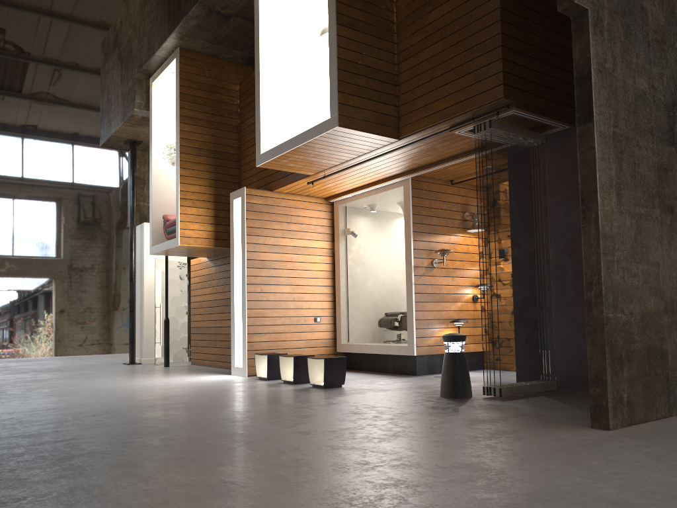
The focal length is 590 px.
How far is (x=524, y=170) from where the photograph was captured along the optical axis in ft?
21.7

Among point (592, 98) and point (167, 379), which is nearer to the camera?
point (592, 98)

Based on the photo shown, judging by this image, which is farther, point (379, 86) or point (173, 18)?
point (173, 18)

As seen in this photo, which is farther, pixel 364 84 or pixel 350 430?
pixel 364 84

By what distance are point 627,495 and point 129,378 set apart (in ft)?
27.5

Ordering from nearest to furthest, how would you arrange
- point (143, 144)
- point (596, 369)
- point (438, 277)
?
point (596, 369) < point (438, 277) < point (143, 144)

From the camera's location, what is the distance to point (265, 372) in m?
9.02

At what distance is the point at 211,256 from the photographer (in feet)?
38.7

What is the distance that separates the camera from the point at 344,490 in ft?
9.57

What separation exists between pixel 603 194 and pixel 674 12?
2.27 m

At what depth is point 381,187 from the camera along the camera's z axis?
9.45 metres

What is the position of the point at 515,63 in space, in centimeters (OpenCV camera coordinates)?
(184, -228, 608)

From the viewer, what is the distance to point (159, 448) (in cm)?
400

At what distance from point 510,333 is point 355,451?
309 centimetres

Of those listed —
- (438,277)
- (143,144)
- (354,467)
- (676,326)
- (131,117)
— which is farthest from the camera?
(143,144)

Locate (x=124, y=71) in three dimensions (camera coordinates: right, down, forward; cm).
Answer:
(-445, -442, 1219)

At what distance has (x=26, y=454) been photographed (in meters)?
3.90

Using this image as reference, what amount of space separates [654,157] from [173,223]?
8.12m

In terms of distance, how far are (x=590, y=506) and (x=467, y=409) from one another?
292 centimetres

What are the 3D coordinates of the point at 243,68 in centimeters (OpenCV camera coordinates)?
(-179, -405, 1104)

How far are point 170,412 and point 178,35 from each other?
700cm

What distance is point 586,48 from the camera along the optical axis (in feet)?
14.9

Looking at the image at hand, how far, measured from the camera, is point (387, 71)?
23.6 ft
